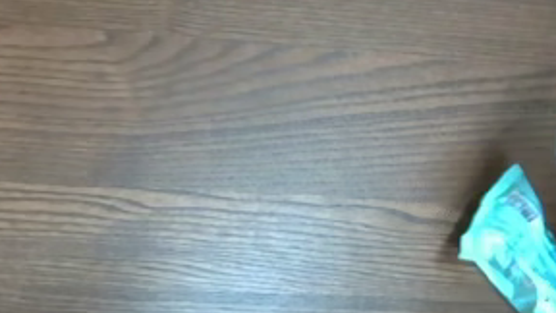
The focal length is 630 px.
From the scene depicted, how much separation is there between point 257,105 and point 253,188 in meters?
0.065

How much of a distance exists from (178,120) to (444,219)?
0.214 metres

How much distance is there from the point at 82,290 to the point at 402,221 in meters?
0.239

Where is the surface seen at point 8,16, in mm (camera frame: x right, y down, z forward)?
(-203, -105, 463)

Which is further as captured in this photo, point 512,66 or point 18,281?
point 512,66

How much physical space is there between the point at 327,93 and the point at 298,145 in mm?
49

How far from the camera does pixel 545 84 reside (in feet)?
1.768

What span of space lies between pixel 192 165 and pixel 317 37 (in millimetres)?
145

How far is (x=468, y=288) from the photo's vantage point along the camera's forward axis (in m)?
0.473

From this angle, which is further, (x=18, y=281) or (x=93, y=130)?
(x=93, y=130)

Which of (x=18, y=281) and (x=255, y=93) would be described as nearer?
(x=18, y=281)

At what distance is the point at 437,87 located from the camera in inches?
20.38

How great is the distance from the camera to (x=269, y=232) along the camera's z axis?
17.89 inches

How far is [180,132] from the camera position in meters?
0.463

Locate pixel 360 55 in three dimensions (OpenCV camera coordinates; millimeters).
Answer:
(63, -79, 513)

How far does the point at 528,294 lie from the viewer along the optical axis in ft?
1.491

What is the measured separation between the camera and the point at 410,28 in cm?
52.9

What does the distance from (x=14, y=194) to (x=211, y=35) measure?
0.190m

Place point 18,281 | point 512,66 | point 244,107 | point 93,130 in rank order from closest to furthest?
1. point 18,281
2. point 93,130
3. point 244,107
4. point 512,66

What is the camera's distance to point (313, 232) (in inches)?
18.16

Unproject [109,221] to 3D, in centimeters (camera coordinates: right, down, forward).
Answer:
(-12.0, 4.6, 43.3)

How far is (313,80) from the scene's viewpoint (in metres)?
0.498

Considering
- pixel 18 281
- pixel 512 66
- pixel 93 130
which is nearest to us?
pixel 18 281
